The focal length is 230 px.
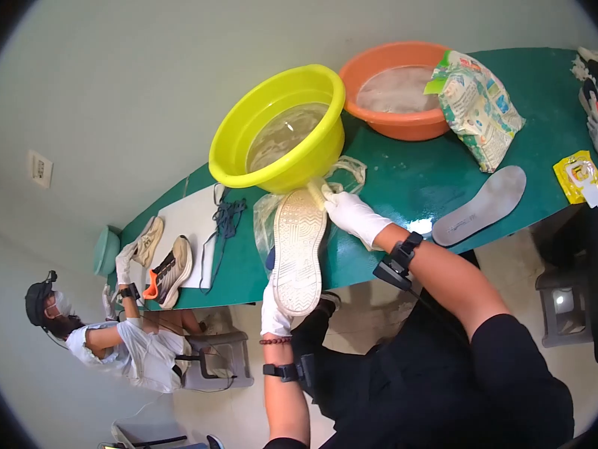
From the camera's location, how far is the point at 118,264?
2.348ft

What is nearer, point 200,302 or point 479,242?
point 479,242

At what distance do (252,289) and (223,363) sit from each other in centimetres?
124.1

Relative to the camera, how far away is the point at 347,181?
522mm

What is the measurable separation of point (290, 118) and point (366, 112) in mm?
301

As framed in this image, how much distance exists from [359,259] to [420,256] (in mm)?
161

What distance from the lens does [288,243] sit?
0.44 m

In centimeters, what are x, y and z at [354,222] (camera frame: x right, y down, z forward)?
(9.7, -0.3, 39.2)

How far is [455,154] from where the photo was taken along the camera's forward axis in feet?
1.30

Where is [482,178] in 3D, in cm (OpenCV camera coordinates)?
(38.4, -9.6, 35.8)

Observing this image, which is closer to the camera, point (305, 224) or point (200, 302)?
point (305, 224)

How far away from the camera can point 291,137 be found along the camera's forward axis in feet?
2.00

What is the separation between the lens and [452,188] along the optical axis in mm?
392

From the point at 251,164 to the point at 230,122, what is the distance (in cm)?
14.3

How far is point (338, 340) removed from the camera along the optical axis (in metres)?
1.01

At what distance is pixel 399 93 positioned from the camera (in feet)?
1.55

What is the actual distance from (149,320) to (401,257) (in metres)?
1.26

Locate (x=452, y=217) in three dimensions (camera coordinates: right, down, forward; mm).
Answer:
(295, -12, 371)

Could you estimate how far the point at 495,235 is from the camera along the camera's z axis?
12.53 inches

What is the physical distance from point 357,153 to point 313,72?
259mm
